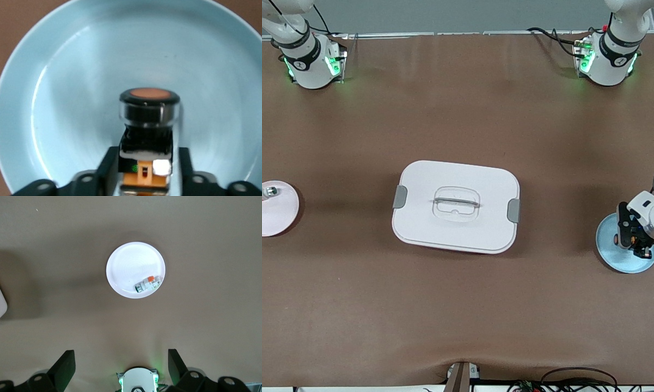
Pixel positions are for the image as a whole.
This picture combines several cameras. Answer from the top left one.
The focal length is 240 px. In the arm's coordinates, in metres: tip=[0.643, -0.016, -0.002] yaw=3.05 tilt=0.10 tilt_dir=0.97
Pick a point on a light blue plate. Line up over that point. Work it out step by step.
Light blue plate: at (64, 83)
Where the gripper would land: (148, 168)
Gap right in the picture ≈ -0.052 m
Gap up in the picture ≈ 0.062 m
Picture right, in the arm's axes = (cos(yaw), sin(yaw)) = (cos(3.05), sin(3.05)) = (-0.996, 0.091)
Picture up, in the arm's axes = (-sin(yaw), cos(yaw)) = (-0.091, -0.996)
Move = gap right × picture right + gap up × picture up = -0.052 × (-0.996, 0.091) + 0.062 × (-0.091, -0.996) = (0.046, -0.066) m
Goal = tip + move = (0.643, -0.016) + (0.046, -0.066) = (0.689, -0.082) m
Length of the move = √(0.046² + (-0.066)²) = 0.080 m
Lined up before moving (within 0.02 m)? 0.080 ≥ 0.02, so no
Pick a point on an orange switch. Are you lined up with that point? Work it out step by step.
Orange switch: at (147, 132)
Where the gripper would land: (148, 168)
Gap right in the picture ≈ 0.004 m
Gap up in the picture ≈ 0.039 m
Picture right, in the arm's axes = (cos(yaw), sin(yaw)) = (cos(3.05), sin(3.05)) = (-0.996, 0.091)
Picture up, in the arm's axes = (-sin(yaw), cos(yaw)) = (-0.091, -0.996)
Move = gap right × picture right + gap up × picture up = 0.004 × (-0.996, 0.091) + 0.039 × (-0.091, -0.996) = (-0.008, -0.038) m
Goal = tip + move = (0.643, -0.016) + (-0.008, -0.038) = (0.635, -0.054) m
Length of the move = √((-0.008)² + (-0.038)²) = 0.039 m
Lined up (within 0.02 m)? 0.039 ≥ 0.02, so no
